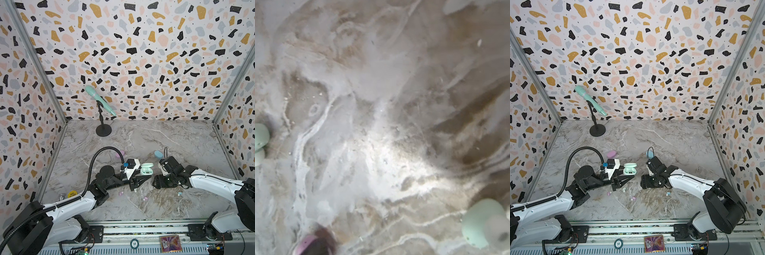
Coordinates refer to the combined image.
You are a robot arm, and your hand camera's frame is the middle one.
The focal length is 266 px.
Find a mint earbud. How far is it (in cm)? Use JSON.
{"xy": [483, 227], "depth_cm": 11.4}
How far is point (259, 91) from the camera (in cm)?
16.6
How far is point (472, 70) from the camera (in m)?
0.117
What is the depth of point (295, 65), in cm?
15.3
